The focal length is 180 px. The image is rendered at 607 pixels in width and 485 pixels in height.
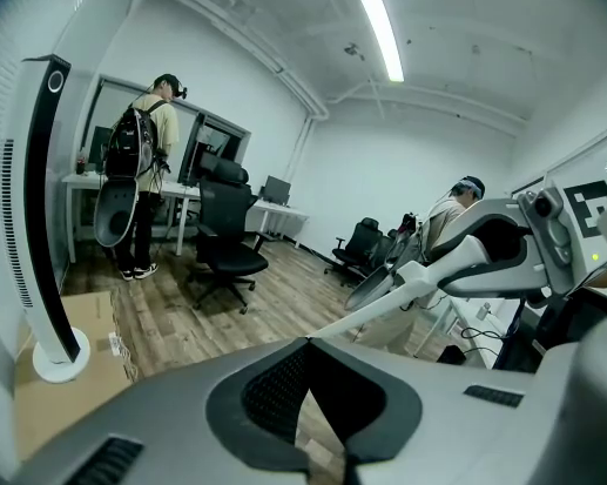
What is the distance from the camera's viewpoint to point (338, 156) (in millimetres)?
3520

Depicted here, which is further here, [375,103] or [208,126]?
[375,103]

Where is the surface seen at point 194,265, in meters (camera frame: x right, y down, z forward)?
(-1.279, 0.262, 1.904)

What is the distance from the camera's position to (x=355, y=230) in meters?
3.255

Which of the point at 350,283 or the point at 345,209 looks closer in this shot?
the point at 350,283

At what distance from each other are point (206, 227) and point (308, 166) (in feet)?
10.551

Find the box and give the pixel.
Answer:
(56, 409)

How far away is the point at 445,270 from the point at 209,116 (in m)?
3.264

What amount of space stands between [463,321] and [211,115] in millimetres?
3692

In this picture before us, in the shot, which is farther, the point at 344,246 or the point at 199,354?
the point at 344,246

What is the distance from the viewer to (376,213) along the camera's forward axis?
3.121 meters

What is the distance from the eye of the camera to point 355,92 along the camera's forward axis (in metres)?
2.987

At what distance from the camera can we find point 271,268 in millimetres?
2572

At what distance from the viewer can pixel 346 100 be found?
3379mm

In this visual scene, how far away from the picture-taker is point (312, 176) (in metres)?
3.852

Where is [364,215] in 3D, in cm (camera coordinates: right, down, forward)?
(115.5, -52.3, 324.6)

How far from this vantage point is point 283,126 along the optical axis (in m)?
3.214

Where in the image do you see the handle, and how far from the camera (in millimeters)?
(386, 303), 184 millimeters

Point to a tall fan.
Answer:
[39, 220]

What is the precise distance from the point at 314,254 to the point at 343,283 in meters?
1.219
